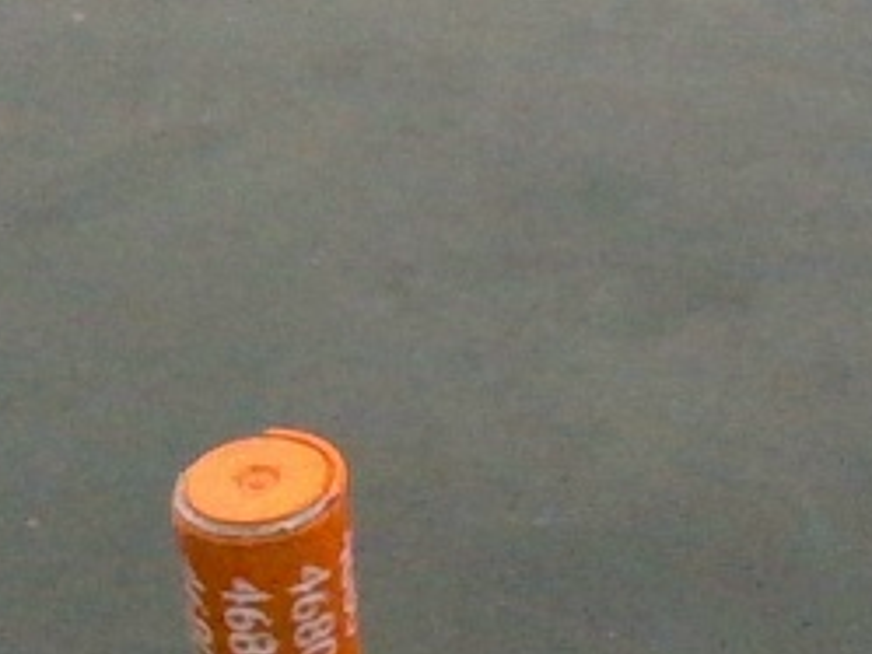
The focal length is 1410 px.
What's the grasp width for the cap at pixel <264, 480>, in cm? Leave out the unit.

3.9

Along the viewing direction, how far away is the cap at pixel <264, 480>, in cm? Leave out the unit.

35.2

